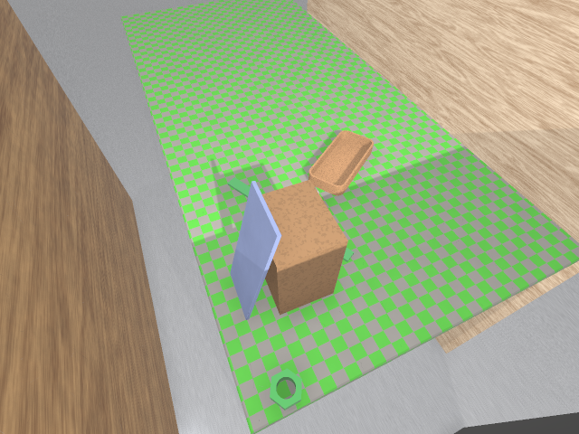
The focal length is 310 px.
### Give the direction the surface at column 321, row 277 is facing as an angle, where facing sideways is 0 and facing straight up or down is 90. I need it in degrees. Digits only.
0

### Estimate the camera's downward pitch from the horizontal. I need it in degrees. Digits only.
53

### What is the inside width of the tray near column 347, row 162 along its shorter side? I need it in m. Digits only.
0.069

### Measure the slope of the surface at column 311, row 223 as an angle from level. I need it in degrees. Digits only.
0

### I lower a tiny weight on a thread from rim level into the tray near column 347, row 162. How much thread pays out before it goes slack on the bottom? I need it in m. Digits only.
0.020

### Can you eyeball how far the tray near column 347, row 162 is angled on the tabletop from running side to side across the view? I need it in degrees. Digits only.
58

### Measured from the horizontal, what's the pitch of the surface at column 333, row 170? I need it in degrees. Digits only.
0

